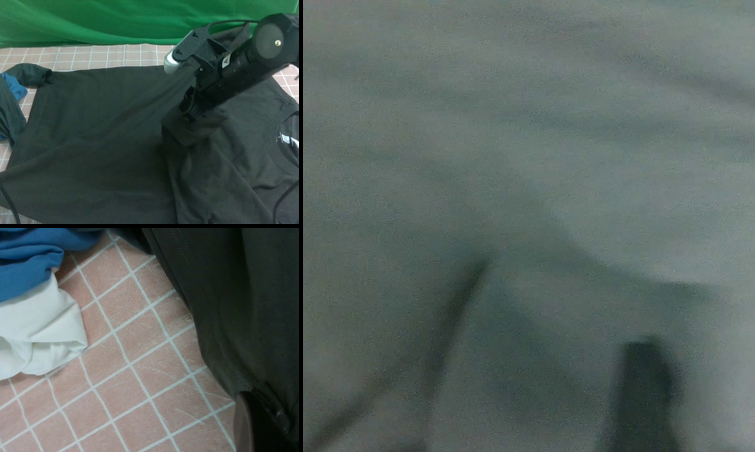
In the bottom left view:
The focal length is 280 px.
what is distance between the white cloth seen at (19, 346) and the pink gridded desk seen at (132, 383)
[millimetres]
approx 118 mm
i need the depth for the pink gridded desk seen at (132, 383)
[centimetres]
Looks like 28.3 cm.
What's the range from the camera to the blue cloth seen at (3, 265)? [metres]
It's roughly 0.255 m from the lens.
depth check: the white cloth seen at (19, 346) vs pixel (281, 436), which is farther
The more distant is the white cloth seen at (19, 346).
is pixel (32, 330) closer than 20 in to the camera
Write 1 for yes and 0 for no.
1
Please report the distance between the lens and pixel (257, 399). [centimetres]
Roughly 10.5 cm.
